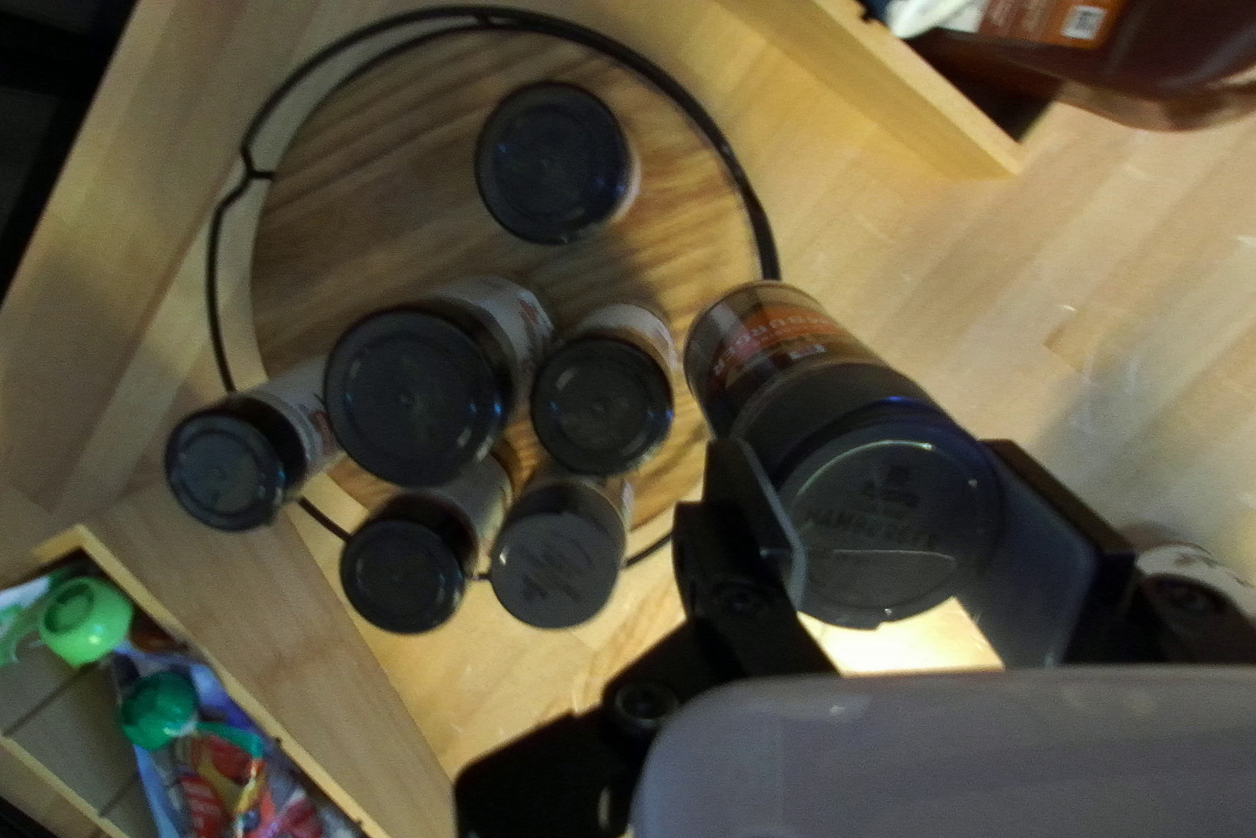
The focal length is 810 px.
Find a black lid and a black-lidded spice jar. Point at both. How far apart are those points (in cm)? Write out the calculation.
Black lid: pixel (604, 396), depth ≈ 25.0 cm
Black-lidded spice jar: pixel (433, 361), depth ≈ 23.6 cm
Difference across the image ≈ 5.1 cm
Depth difference = 25.0 - 23.6 = 1.4 cm
Straight-line distance = √(difference across the image² + depth difference²) = √(5.1² + 1.4²) = 5.3 cm
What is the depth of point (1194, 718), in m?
0.075
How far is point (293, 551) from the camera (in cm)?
42.5
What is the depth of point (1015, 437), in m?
0.360
